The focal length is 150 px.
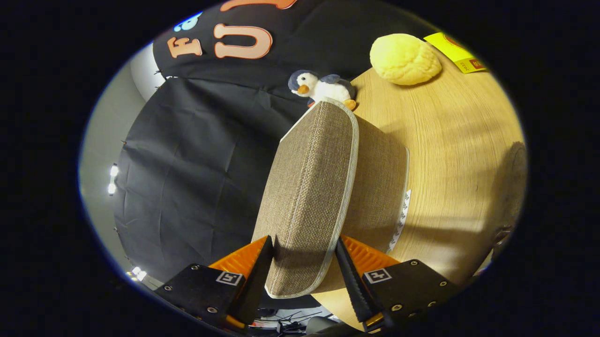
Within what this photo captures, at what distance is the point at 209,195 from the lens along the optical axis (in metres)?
0.730

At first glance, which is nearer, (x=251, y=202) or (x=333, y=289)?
(x=333, y=289)

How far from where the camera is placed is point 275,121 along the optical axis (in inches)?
34.79

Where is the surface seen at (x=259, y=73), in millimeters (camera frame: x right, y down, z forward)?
(-258, -658, 662)

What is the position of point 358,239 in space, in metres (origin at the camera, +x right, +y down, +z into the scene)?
(0.062, 0.087, 0.158)

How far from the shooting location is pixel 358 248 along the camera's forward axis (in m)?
0.108

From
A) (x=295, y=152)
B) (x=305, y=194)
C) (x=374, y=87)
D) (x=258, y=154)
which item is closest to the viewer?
(x=305, y=194)

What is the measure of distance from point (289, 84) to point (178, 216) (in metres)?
0.954

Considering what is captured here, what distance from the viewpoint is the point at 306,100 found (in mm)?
852

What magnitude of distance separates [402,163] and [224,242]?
3.018 ft

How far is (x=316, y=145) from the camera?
0.129 metres

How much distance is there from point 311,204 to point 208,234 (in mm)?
874

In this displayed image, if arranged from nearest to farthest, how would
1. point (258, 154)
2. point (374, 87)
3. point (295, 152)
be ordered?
point (295, 152), point (374, 87), point (258, 154)

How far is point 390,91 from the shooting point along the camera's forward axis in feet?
0.905

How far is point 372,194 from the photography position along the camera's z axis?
16.8 centimetres

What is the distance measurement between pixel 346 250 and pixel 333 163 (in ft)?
0.282

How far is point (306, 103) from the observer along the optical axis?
87.9 cm

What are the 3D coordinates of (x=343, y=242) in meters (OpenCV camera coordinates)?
(0.035, 0.069, 0.123)

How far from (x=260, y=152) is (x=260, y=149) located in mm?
19

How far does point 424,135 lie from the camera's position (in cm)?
19.2

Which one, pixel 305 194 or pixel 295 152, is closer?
pixel 305 194

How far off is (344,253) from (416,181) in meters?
0.181

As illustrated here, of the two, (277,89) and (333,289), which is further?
(277,89)
